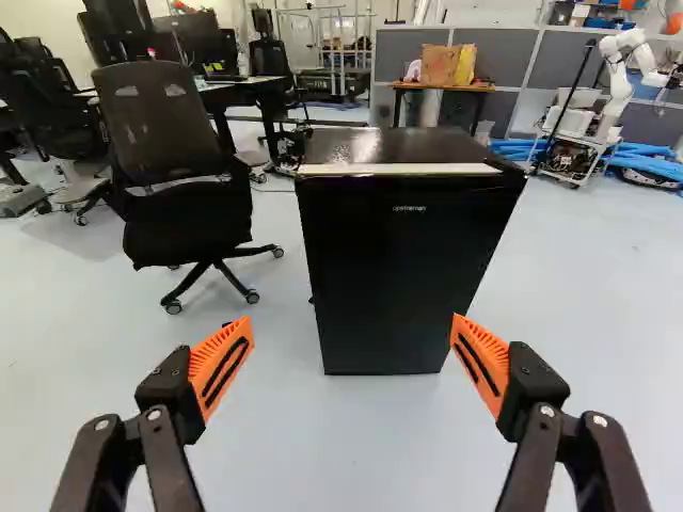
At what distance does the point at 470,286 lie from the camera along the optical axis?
682mm

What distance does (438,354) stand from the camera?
897 millimetres

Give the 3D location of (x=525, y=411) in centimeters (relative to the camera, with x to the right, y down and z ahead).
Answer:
(7.6, 6.3, 11.1)

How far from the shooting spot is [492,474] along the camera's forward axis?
75.8cm

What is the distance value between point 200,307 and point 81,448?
52.81 inches

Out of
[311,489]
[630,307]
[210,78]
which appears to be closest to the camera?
[311,489]

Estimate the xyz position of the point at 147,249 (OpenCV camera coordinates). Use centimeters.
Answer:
(-71.7, -6.6, 87.8)

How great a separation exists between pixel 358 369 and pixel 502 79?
3.298m

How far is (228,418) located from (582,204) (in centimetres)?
281.3

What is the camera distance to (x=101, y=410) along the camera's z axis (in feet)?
2.915

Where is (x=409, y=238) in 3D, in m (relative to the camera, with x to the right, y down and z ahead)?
(0.128, -0.067, 0.576)

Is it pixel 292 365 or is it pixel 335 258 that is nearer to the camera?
pixel 335 258

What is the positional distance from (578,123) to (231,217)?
279.2cm

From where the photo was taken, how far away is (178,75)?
0.892 m

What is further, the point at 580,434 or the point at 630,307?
the point at 630,307

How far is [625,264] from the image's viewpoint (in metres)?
1.499

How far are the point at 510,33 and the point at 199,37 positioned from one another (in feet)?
9.048

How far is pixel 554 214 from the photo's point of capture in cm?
193.5

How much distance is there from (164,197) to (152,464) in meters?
1.282

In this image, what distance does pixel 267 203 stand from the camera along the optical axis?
80.95 inches

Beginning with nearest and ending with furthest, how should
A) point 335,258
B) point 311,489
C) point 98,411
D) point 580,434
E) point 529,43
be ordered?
point 580,434 → point 335,258 → point 311,489 → point 98,411 → point 529,43

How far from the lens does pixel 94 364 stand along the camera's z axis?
3.361 feet

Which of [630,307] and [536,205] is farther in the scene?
[536,205]
